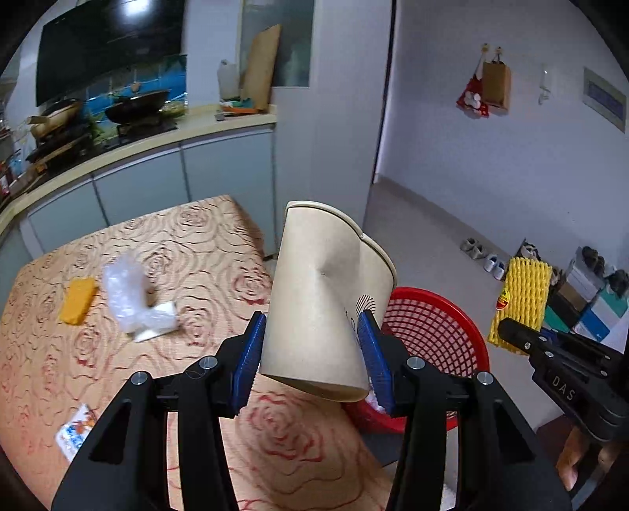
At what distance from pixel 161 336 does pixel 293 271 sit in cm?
22.6

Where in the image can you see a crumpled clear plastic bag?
[128, 291]

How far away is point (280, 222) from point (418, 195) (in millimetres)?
1420

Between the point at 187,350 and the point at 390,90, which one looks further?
the point at 390,90

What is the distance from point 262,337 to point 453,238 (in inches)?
75.21

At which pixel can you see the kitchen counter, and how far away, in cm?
(149,146), 63.0 cm

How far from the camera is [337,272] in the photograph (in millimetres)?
117

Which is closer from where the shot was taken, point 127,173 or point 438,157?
point 127,173

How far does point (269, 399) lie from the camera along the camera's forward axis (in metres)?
0.199

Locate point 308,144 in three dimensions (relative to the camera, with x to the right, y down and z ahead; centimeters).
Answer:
(-1.4, -38.1, 74.7)

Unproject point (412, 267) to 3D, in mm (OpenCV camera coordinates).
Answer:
(600, 56, 1366)

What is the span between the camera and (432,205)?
6.087ft

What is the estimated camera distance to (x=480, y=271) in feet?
4.505

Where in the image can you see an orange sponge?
(79,301)

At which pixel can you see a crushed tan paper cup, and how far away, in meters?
(326, 299), 0.107 meters

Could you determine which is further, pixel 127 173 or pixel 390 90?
pixel 390 90

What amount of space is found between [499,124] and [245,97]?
161.2 centimetres

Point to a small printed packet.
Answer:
(75, 432)

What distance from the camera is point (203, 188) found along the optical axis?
85.2 cm

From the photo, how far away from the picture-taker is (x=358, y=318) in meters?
0.118

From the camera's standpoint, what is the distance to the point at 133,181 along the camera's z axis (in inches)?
25.95

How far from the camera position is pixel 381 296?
13.2cm
